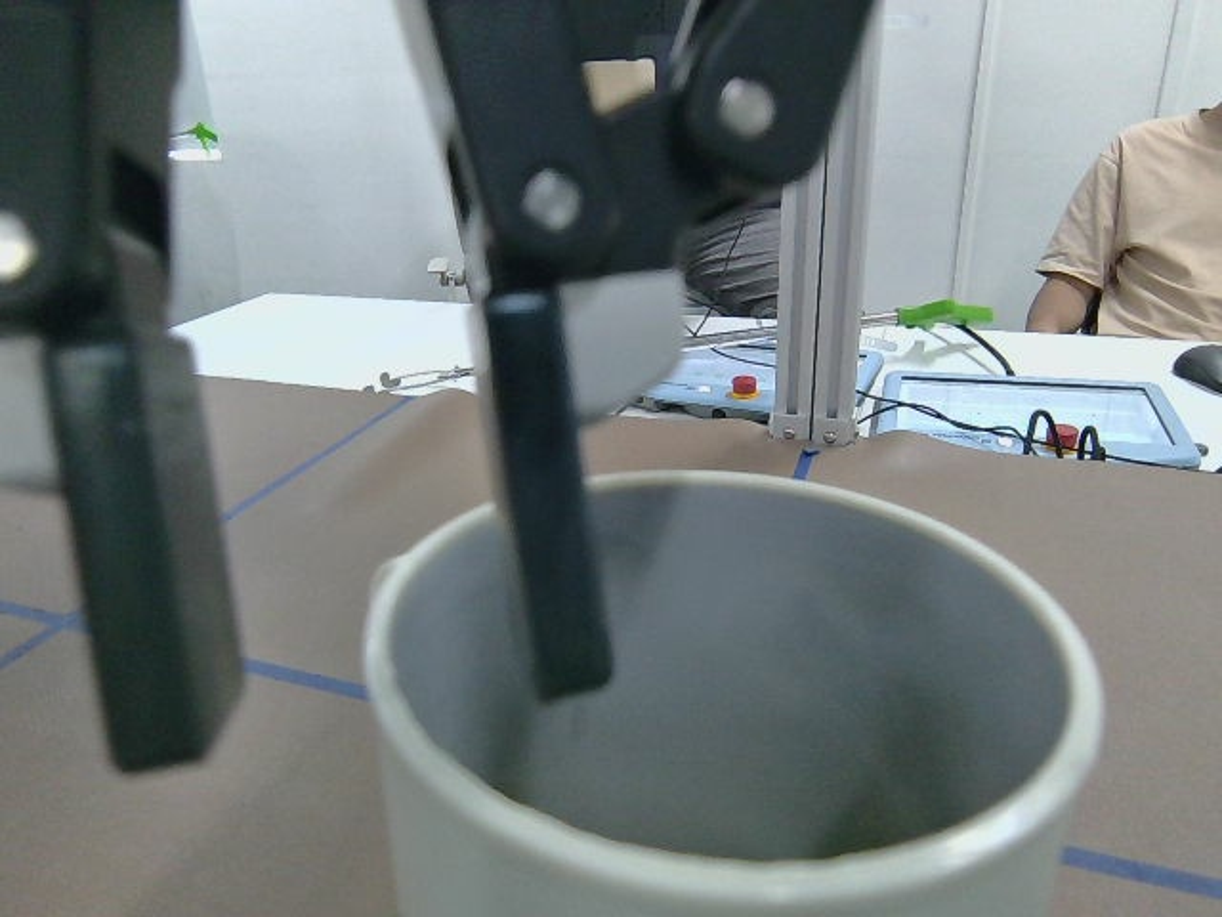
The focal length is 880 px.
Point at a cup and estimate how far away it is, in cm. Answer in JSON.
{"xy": [846, 721], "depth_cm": 14.1}
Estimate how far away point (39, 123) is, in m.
0.072
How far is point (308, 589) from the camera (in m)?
0.564
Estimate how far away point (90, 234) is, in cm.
7.5
